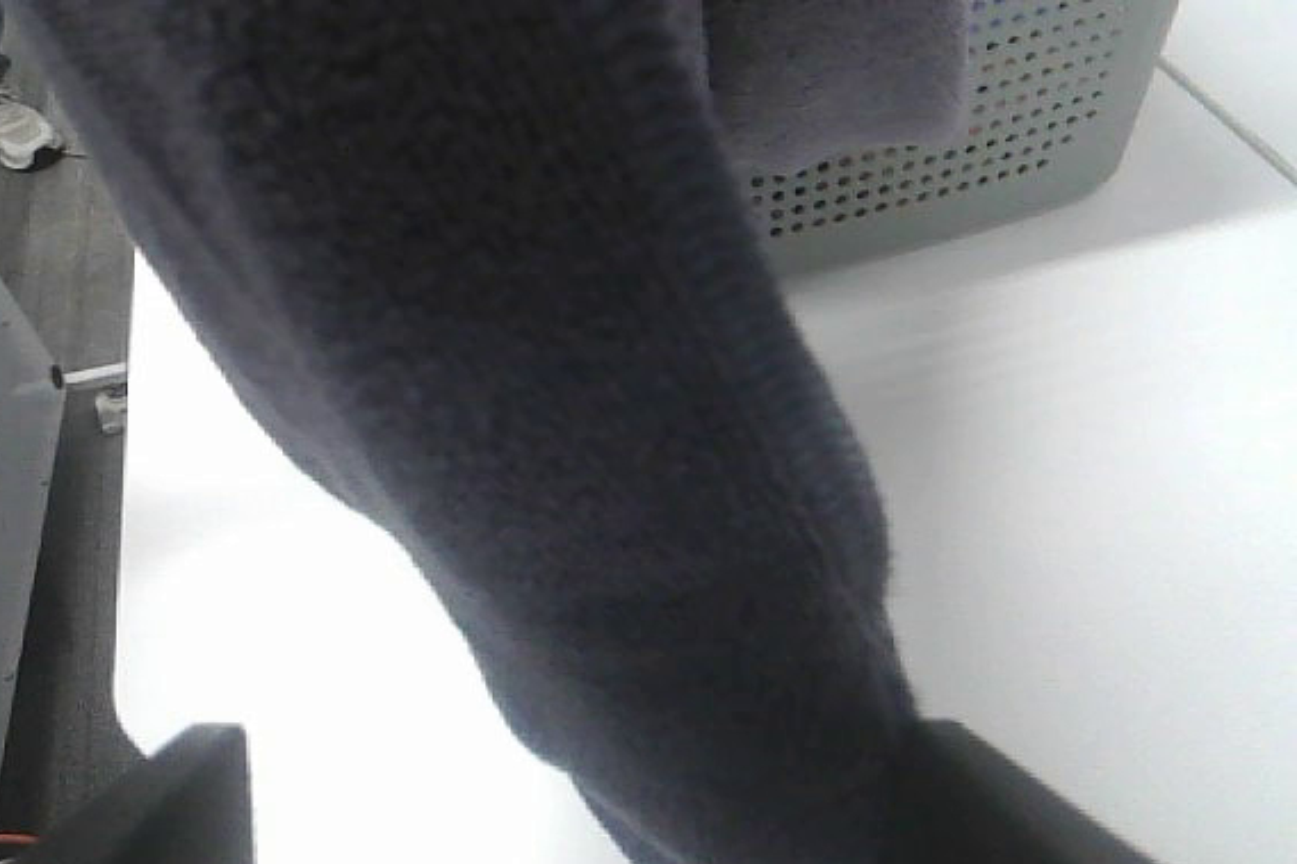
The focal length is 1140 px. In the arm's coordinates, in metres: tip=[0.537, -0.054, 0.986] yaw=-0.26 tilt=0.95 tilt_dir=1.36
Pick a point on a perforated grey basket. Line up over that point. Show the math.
Perforated grey basket: pixel (979, 140)
Where the gripper would land: below the picture
Gap right in the picture ≈ 0.167 m
Gap up in the picture ≈ 0.359 m
Picture right, in the arm's axes = (cos(yaw), sin(yaw)) = (cos(-0.26), sin(-0.26)) = (0.966, -0.257)
Picture up, in the arm's axes = (-sin(yaw), cos(yaw)) = (0.257, 0.966)
Move = gap right × picture right + gap up × picture up = 0.167 × (0.966, -0.257) + 0.359 × (0.257, 0.966) = (0.254, 0.304) m
Goal = tip + move = (0.537, -0.054) + (0.254, 0.304) = (0.791, 0.250) m
Distance to move = √(0.254² + 0.304²) = 0.396 m
Lined up before the move (within 0.02 m)? 0.396 ≥ 0.02, so no
